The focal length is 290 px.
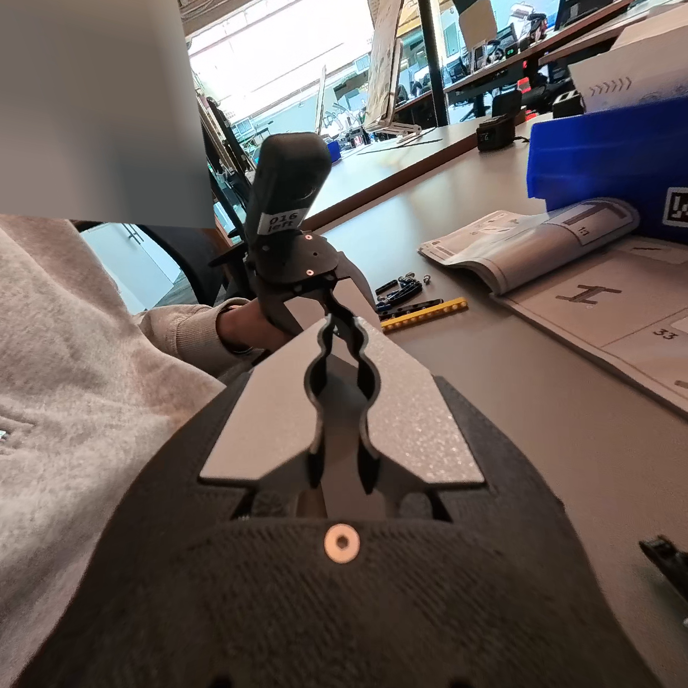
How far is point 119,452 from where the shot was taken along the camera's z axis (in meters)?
0.194

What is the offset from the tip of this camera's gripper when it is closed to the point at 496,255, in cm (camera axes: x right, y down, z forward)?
(13.6, -6.4, 10.4)

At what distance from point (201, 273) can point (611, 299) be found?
1181mm

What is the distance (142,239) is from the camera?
4674 mm

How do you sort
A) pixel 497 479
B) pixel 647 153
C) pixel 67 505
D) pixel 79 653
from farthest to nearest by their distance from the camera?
1. pixel 647 153
2. pixel 67 505
3. pixel 497 479
4. pixel 79 653

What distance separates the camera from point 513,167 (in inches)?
20.37

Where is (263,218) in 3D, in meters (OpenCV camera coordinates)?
(-0.059, -0.093, 0.214)

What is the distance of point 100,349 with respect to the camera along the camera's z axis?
0.716ft

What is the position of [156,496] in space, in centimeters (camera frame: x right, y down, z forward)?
(-3.9, 3.2, 6.0)

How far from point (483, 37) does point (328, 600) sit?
316.1cm

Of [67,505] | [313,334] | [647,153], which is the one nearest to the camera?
[313,334]

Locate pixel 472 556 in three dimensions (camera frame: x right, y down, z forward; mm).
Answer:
(22, 36, 48)

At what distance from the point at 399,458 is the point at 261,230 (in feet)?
0.706

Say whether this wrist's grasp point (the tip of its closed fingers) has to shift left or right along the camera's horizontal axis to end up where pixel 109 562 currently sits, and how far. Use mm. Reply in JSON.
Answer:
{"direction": "left", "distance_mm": 41}

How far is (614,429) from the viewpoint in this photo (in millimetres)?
151

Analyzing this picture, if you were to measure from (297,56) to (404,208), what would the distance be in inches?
239.51

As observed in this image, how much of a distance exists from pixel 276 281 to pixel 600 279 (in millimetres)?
254

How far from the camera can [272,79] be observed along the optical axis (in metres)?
4.765

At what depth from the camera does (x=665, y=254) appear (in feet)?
0.724

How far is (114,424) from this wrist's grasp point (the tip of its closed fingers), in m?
0.182

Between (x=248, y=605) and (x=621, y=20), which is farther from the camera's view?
(x=621, y=20)

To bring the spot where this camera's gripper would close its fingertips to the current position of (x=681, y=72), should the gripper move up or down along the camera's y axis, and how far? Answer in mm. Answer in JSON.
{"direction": "up", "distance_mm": 154}

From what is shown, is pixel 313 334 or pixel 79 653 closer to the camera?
pixel 79 653

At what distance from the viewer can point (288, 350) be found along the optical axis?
0.106 meters

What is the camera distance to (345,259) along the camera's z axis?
0.845 feet

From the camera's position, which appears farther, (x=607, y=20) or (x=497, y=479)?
(x=607, y=20)

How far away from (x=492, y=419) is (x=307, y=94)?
6.472m
